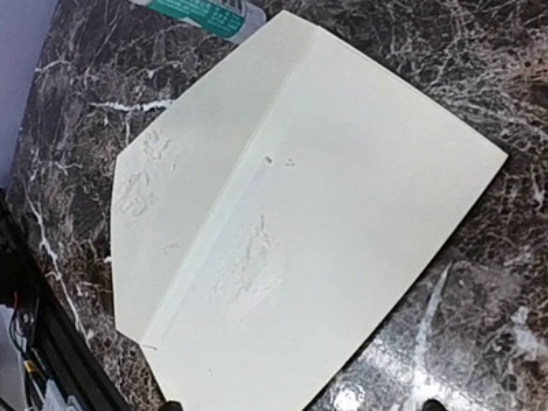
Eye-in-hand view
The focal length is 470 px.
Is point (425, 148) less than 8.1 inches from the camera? yes
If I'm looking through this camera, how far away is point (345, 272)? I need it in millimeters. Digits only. 181
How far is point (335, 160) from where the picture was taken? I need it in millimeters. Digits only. 191
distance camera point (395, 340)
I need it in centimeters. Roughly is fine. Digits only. 16
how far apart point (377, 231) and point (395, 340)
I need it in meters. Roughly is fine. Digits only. 0.04
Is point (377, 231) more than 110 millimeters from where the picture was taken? yes
